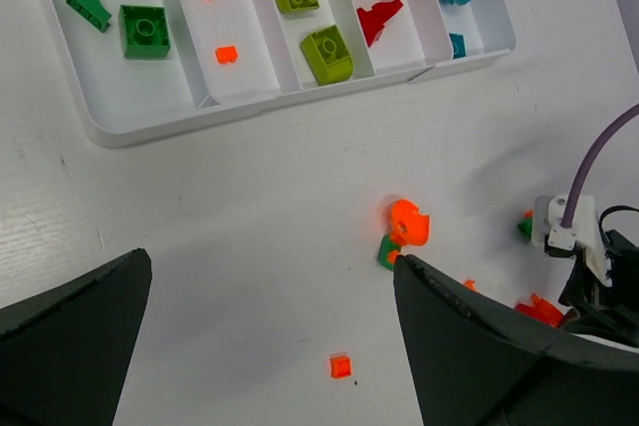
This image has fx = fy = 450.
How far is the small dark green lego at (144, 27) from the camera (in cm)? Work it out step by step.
Real size ≈ 3.7 cm
Endpoints: (144, 6), (144, 57)
Apparent size = 57 - 6 = 51 px
Distance from the camera = focal length · real size / apparent size = 450 · 3.7 / 51 = 32.6 cm
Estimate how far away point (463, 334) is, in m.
0.09
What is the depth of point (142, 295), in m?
0.14
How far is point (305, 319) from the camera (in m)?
0.38
